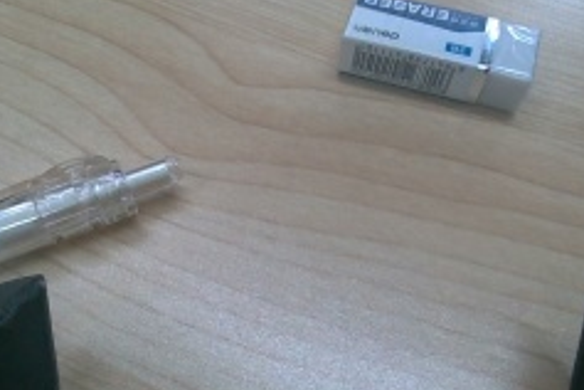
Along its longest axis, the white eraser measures 4.2 centimeters.
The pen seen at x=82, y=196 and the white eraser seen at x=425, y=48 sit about 8.2 centimeters from each other.
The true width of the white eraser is 1.9 centimeters.
